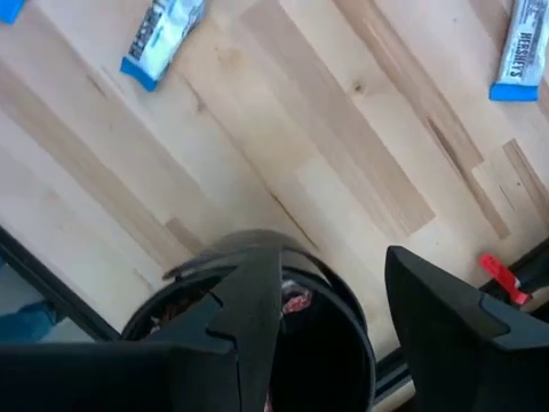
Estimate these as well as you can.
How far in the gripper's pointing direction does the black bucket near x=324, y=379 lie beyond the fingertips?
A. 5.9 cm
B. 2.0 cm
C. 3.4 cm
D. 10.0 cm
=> D. 10.0 cm
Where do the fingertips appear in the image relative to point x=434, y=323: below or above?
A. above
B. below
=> A. above
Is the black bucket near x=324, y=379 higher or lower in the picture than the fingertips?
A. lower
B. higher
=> A. lower
